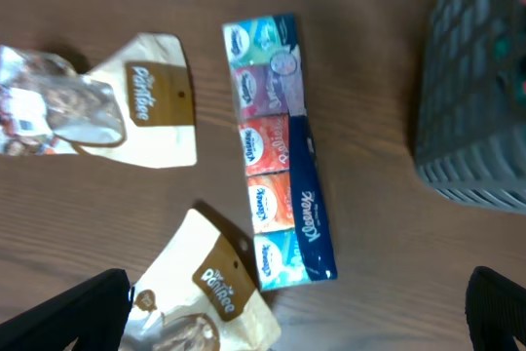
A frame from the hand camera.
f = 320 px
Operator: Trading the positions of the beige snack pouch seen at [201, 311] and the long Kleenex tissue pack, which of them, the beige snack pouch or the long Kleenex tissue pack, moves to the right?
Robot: the beige snack pouch
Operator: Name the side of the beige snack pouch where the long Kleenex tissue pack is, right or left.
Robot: right
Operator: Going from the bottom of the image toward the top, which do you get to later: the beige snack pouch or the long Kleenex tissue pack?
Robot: the long Kleenex tissue pack
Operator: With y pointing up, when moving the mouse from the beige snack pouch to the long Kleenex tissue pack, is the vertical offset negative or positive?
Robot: positive
